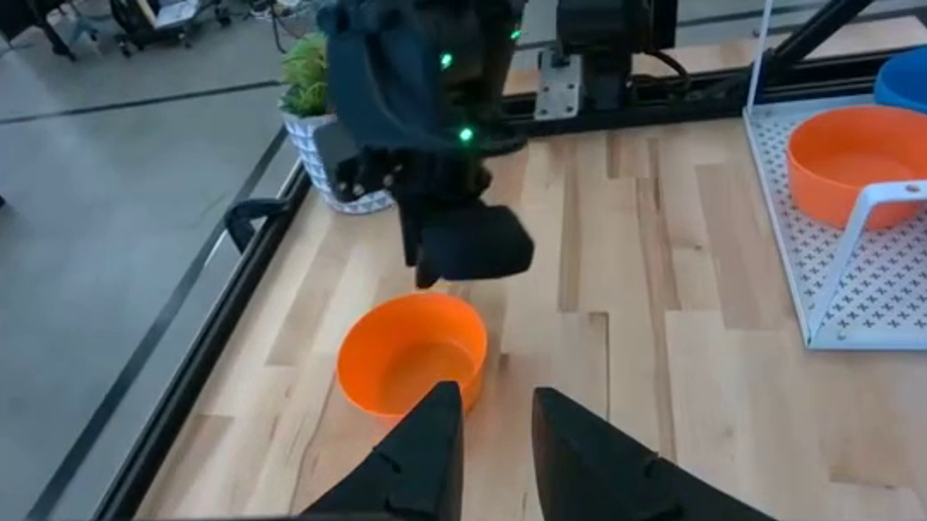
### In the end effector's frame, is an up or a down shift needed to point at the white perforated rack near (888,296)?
down

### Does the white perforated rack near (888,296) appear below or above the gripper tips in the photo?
above

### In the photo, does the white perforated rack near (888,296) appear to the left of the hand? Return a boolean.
false

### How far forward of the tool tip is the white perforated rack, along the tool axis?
29.5 cm

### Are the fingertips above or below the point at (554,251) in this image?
below

